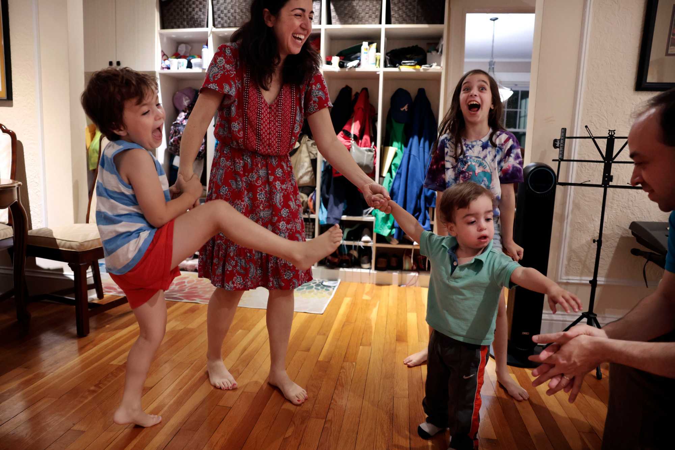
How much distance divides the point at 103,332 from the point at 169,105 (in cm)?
241

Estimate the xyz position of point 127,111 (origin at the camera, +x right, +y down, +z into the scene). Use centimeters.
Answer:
(-66, -35, 144)

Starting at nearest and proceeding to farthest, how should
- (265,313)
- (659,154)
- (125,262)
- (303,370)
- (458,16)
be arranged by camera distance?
1. (659,154)
2. (125,262)
3. (303,370)
4. (265,313)
5. (458,16)

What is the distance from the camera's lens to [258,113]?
1685 millimetres

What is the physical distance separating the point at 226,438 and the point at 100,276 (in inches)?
70.7

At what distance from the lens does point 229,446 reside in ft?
5.06

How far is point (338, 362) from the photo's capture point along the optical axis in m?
2.22

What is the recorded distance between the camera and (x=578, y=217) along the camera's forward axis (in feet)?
8.30

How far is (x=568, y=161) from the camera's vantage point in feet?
7.20

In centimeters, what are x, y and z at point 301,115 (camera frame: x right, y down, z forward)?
(-14, -43, 181)

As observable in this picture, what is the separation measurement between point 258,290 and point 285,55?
6.56 ft

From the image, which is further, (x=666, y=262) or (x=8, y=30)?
(x=8, y=30)

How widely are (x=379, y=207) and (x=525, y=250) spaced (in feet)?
2.93

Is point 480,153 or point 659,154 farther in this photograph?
point 480,153

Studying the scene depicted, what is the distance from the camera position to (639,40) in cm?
238

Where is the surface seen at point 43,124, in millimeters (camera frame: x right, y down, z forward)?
(-1877, -639, 2938)

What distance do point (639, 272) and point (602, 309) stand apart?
279mm

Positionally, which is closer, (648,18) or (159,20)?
(648,18)

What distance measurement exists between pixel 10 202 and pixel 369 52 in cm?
261

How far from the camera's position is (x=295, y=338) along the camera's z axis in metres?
2.52

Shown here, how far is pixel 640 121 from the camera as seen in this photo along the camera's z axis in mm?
1170

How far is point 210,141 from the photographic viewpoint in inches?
155

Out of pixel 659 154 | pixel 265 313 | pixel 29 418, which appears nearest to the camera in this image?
pixel 659 154
